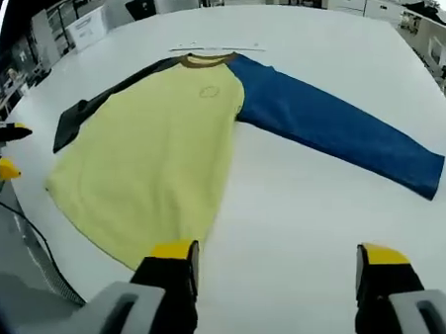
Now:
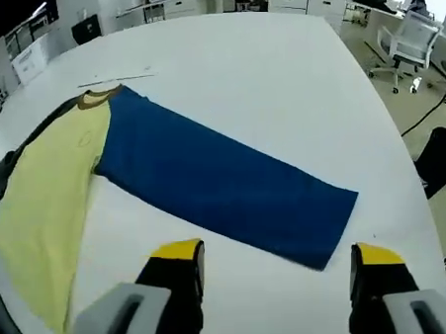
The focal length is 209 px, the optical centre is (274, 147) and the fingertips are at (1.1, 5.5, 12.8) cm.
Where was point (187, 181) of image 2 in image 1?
[338, 133]
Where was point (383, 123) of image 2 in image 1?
out of view
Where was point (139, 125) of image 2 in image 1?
[276, 87]
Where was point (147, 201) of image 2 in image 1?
[305, 144]
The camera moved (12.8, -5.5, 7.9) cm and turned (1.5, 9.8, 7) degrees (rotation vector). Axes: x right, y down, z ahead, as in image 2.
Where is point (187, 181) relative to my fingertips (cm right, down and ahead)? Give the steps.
Same point in image 1: (338, 133)
Lens distortion: too large to triangulate
Depth by eye ≈ 20.4 cm
Right of the camera ≈ -9.1 cm
Down from the camera ≈ 3.6 cm
From the fingertips = (right, down, depth) - fingertips = (-9.1, 3.6, 20.4) - (1.1, 5.5, 12.8) = (-10.2, -1.9, 7.6) cm
Would the fingertips close on that exact spot? no
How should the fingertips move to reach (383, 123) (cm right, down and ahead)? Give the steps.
Same point in image 1: out of view, so can't triangulate
Depth by eye ≈ 29.2 cm
Right of the camera ≈ 16.9 cm
Down from the camera ≈ -3.8 cm
From the fingertips = (right, down, depth) - fingertips = (16.9, -3.8, 29.2) - (1.1, 5.5, 12.8) = (15.8, -9.3, 16.4) cm
Would the fingertips close on that exact spot? no
